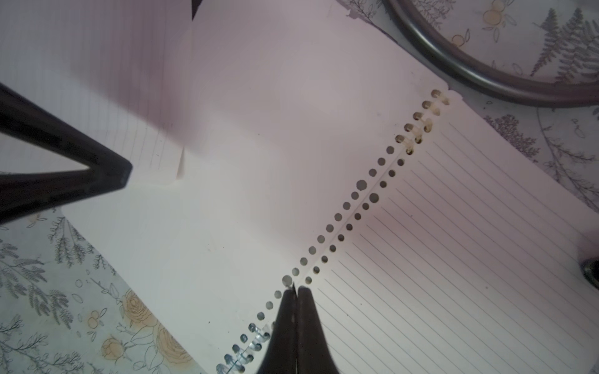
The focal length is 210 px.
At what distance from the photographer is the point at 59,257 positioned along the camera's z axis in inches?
6.78

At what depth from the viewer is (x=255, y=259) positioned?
0.552 ft

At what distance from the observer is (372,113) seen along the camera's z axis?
170 millimetres

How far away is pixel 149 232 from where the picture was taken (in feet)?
0.558

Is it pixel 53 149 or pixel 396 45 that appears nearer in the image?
pixel 53 149

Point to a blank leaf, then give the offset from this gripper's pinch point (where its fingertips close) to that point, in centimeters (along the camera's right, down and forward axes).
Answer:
(243, 210), offset (-4.3, -3.2, 7.4)

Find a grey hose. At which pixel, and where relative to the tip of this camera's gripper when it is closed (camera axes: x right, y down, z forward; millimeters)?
(489, 80), offset (148, -127, 66)

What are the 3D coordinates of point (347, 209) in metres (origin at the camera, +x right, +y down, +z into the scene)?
(0.041, 0.018, 0.168)

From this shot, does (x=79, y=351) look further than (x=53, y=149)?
Yes

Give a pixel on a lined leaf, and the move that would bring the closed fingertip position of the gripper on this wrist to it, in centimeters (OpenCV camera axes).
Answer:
(454, 259), offset (12.4, 0.3, 7.0)

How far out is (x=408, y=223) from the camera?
167 mm

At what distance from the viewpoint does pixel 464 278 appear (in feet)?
0.540

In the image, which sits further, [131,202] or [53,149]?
[131,202]

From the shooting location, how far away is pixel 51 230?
0.567ft

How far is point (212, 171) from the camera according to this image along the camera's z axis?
0.169 meters

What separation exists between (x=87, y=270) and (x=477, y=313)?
314mm

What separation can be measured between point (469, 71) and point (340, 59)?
0.099 meters

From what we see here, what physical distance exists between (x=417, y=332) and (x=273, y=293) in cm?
11.6

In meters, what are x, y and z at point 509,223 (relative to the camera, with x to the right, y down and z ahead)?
(0.169, 0.028, 0.166)

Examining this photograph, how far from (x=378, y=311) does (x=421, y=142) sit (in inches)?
5.13
